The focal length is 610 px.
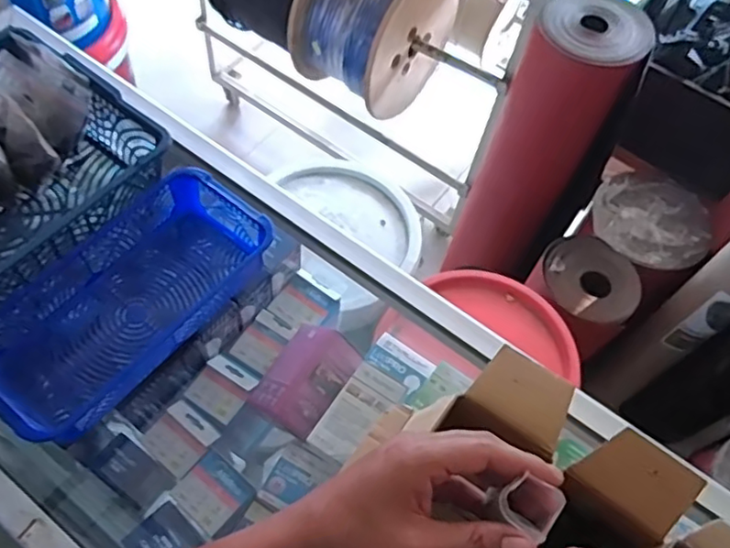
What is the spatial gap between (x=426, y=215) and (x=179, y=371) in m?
1.530

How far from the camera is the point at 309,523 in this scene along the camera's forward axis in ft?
1.117

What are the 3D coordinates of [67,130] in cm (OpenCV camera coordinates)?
(-30.0, -14.3, 61.0)

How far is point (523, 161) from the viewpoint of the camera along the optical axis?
1440 mm

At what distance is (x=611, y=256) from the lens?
134.8cm

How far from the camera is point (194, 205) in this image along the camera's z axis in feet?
1.935

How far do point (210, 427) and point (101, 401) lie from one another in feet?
0.558

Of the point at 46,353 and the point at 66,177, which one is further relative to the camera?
the point at 66,177

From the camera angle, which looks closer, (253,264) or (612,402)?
(253,264)

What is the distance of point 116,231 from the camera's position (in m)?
0.556

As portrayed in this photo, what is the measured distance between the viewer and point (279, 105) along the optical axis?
2.191 meters

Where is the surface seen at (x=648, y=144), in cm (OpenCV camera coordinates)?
(75.9, -34.1, 173.1)

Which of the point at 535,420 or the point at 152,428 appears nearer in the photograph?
the point at 535,420

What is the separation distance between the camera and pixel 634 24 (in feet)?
3.899

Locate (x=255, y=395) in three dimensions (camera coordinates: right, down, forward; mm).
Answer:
(-116, 129, 623)

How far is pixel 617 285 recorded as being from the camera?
51.22 inches

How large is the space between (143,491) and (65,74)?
0.434 m

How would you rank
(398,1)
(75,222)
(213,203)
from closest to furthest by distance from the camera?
(75,222), (213,203), (398,1)

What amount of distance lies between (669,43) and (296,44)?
32.66 inches

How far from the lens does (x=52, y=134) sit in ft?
1.985

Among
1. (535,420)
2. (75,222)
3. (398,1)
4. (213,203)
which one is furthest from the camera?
(398,1)

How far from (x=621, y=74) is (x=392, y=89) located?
512 mm

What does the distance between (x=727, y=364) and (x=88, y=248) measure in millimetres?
1299
